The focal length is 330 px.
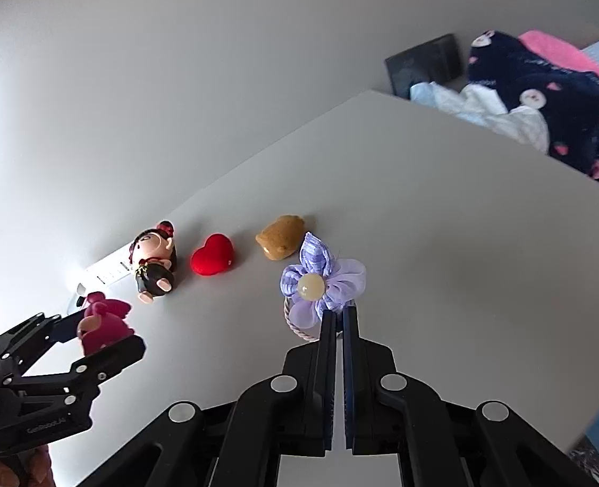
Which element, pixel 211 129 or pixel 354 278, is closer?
pixel 354 278

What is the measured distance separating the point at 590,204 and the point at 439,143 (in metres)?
0.18

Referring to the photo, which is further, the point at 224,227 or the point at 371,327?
the point at 224,227

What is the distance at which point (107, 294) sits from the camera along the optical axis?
1.336 ft

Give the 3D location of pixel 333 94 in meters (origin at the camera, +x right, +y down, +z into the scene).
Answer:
(0.049, -0.233, 0.473)

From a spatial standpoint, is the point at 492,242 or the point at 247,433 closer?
the point at 247,433

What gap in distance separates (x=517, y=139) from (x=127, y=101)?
1.652ft

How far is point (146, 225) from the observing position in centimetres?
46.6

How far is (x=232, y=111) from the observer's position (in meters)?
0.43

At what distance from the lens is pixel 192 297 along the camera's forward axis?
32.4 centimetres

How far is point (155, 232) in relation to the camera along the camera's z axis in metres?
0.36

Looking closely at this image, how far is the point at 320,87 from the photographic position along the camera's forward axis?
1.508 feet

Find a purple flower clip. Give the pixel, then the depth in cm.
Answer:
(319, 286), 13.0 cm

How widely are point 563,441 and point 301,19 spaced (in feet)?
1.75

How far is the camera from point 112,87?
0.34 m

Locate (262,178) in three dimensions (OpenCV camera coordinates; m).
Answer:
(-0.050, -0.085, 0.421)

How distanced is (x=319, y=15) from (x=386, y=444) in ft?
1.64

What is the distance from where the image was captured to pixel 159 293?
0.33 meters

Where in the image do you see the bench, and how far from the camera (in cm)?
[445, 226], 24.9 cm
